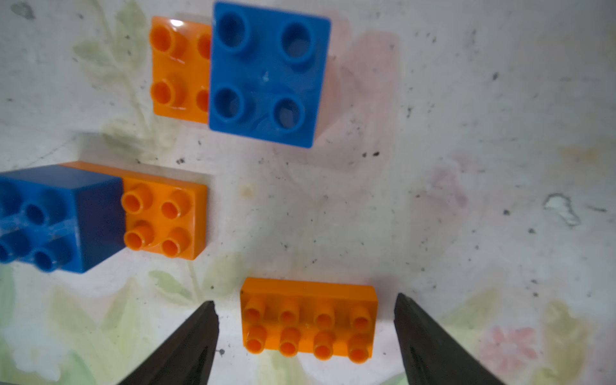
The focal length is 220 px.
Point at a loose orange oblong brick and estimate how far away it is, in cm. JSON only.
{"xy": [308, 320], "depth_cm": 10.1}
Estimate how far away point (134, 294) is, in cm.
11.8
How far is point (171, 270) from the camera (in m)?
0.11
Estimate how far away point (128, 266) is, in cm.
11.4
